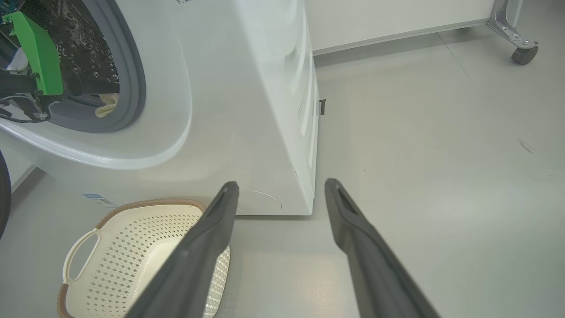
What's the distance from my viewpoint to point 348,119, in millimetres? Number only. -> 588
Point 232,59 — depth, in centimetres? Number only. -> 19.4
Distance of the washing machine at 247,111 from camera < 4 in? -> No
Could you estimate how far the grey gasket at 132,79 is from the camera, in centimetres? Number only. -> 25.2
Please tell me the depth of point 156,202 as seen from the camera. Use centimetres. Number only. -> 41.3
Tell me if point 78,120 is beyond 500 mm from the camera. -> No
